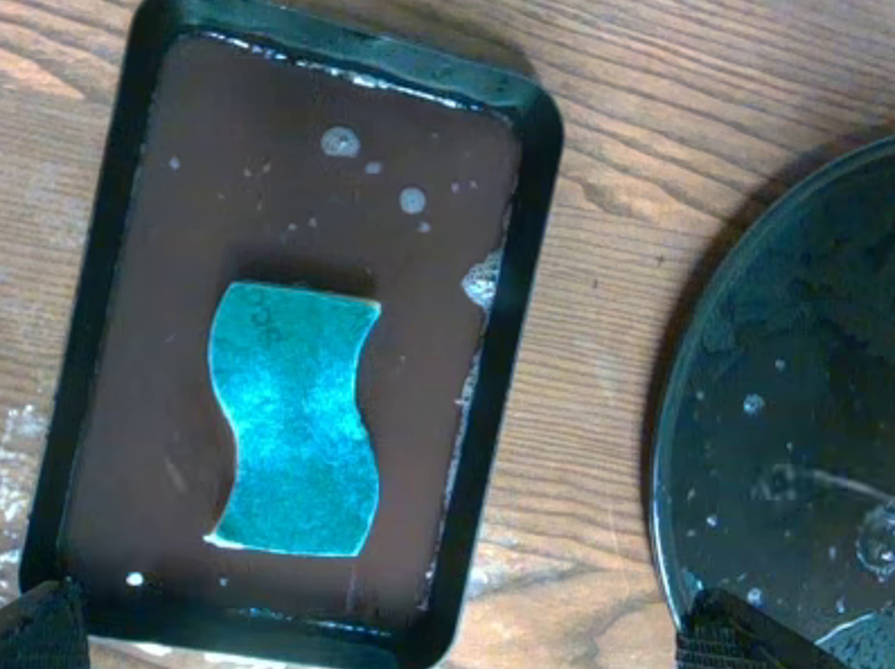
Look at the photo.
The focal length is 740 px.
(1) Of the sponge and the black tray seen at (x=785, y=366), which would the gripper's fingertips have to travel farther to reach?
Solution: the black tray
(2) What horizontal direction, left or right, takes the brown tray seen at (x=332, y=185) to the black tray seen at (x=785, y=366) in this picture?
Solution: right
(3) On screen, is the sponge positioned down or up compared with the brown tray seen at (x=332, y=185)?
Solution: down
